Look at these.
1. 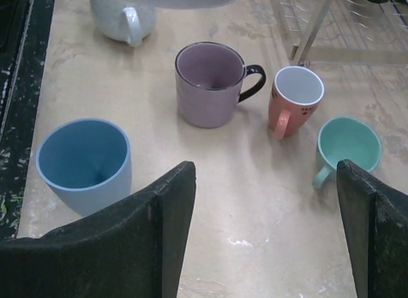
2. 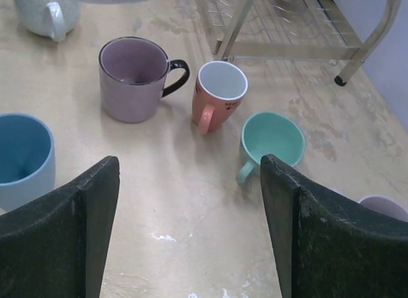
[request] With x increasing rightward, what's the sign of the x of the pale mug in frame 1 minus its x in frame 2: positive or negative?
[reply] positive
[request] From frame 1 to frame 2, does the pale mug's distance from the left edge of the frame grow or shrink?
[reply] shrink
